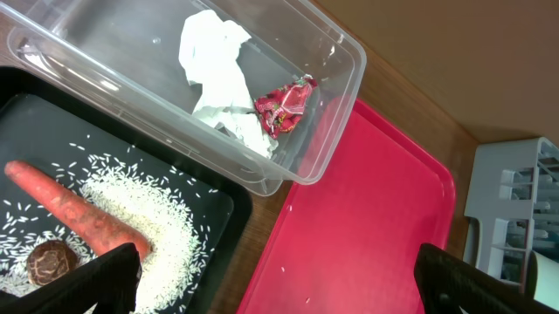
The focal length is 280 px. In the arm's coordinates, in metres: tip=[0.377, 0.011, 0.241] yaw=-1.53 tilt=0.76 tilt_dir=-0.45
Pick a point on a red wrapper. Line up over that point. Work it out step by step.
Red wrapper: at (280, 107)
Spot straight below the gripper: (186, 226)
Gap right in the picture ≈ 0.101 m
Gap up in the picture ≈ 0.148 m
Picture right, in the arm's axes = (cos(yaw), sin(yaw)) = (cos(-1.53), sin(-1.53)) = (0.041, -0.999)
Picture up, in the arm's axes = (-sin(yaw), cos(yaw)) = (0.999, 0.041)
Move = gap right * picture right + gap up * picture up = 0.101 * (0.041, -0.999) + 0.148 * (0.999, 0.041) = (0.152, -0.095) m
New position = tip + move = (0.377, 0.011) + (0.152, -0.095) = (0.529, -0.084) m
Distance to move = sqrt(0.152^2 + (-0.095)^2) = 0.179 m
Already lined up (within 0.02 m)? 0.179 >= 0.02, so no
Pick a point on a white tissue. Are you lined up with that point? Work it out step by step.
White tissue: at (212, 37)
Spot straight below the gripper: (186, 226)
Gap right in the picture ≈ 0.008 m
Gap up in the picture ≈ 0.213 m
Picture right, in the arm's axes = (cos(yaw), sin(yaw)) = (cos(-1.53), sin(-1.53)) = (0.041, -0.999)
Picture up, in the arm's axes = (-sin(yaw), cos(yaw)) = (0.999, 0.041)
Move = gap right * picture right + gap up * picture up = 0.008 * (0.041, -0.999) + 0.213 * (0.999, 0.041) = (0.213, 0.001) m
New position = tip + move = (0.377, 0.011) + (0.213, 0.001) = (0.590, 0.012) m
Distance to move = sqrt(0.213^2 + 0.001^2) = 0.213 m
Lined up (within 0.02 m)? 0.213 >= 0.02, so no
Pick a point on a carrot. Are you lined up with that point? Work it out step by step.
Carrot: at (103, 231)
Spot straight below the gripper: (186, 226)
Gap right in the picture ≈ -0.077 m
Gap up in the picture ≈ -0.003 m
Picture right, in the arm's axes = (cos(yaw), sin(yaw)) = (cos(-1.53), sin(-1.53)) = (0.041, -0.999)
Picture up, in the arm's axes = (-sin(yaw), cos(yaw)) = (0.999, 0.041)
Move = gap right * picture right + gap up * picture up = -0.077 * (0.041, -0.999) + (-0.003) * (0.999, 0.041) = (-0.006, 0.077) m
New position = tip + move = (0.377, 0.011) + (-0.006, 0.077) = (0.371, 0.088) m
Distance to move = sqrt((-0.006)^2 + 0.077^2) = 0.077 m
Lined up (within 0.02 m)? 0.077 >= 0.02, so no
